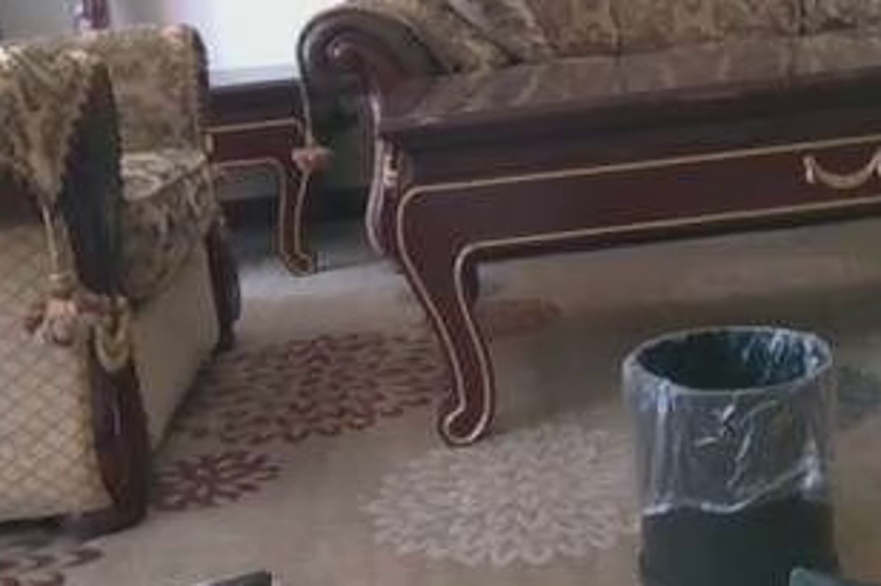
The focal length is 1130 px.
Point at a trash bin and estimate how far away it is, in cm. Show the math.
Pixel: (730, 404)
Edge pixels: (640, 473), (829, 470)
Span in the image = √((829 − 640)² + (473 − 470)²) = 189 px
Physical span ≈ 19.6 cm
Depth = focal length × physical span / span in the image = 1130 × 19.6 / 189 = 117.2 cm
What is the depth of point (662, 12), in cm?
329.2
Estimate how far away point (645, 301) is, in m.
2.43
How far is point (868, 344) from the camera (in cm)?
200.5
